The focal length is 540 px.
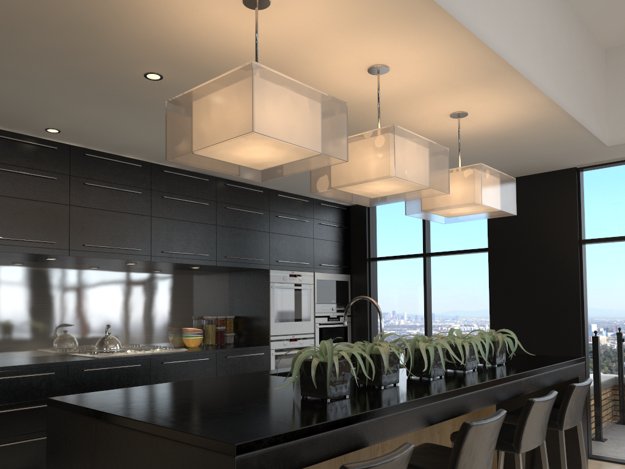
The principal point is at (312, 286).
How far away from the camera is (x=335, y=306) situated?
6606mm

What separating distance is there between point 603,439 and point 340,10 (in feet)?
14.8

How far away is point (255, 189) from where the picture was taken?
568cm

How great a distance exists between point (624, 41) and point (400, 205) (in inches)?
110

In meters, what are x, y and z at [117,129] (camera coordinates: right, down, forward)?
(-1.42, -1.14, 3.91)

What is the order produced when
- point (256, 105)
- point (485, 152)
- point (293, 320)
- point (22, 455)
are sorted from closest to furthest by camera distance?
point (256, 105), point (22, 455), point (485, 152), point (293, 320)

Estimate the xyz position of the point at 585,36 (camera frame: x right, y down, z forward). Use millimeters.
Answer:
(2063, -1886, 4070)

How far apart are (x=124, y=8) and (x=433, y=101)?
1.93 metres

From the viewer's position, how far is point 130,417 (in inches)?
69.6

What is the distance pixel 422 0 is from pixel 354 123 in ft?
5.03

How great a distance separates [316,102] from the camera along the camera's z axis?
2.15 meters

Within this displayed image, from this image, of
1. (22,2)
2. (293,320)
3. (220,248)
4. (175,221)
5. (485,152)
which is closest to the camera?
(22,2)

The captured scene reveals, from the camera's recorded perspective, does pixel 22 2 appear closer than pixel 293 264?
Yes

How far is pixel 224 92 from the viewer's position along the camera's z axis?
78.8 inches

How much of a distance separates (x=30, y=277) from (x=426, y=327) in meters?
4.08

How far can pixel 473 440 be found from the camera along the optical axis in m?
2.21

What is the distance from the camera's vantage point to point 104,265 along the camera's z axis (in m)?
5.09

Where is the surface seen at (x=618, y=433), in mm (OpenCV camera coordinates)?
(2782, 1337, 4897)

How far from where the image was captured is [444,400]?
2.23m

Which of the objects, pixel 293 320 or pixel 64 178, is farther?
pixel 293 320

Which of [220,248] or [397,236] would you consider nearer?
[220,248]

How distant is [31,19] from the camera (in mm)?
2436

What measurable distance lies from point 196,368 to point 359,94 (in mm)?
2948
